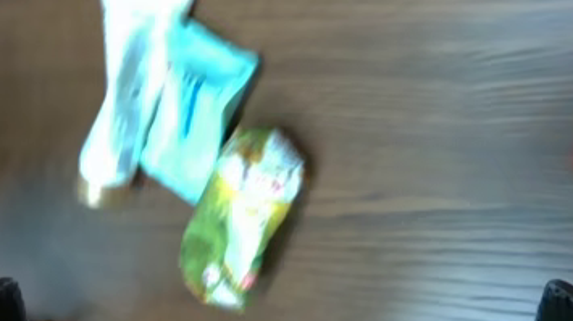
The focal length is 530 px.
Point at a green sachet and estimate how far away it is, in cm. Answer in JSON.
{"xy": [254, 186], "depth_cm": 34.1}
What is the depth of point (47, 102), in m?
0.52
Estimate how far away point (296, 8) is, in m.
0.36
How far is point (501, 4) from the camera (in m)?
0.29
